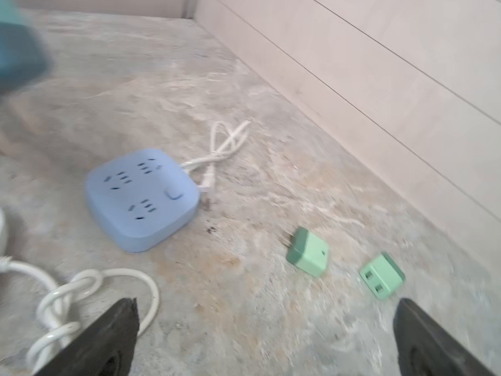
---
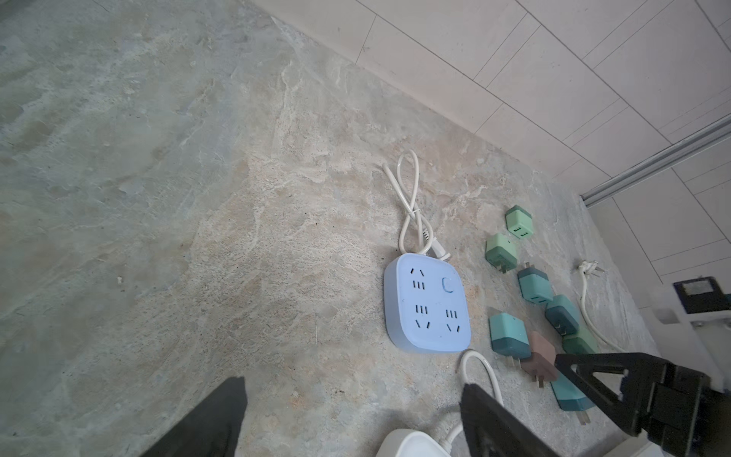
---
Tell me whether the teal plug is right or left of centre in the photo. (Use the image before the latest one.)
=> right
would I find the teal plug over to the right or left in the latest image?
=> right
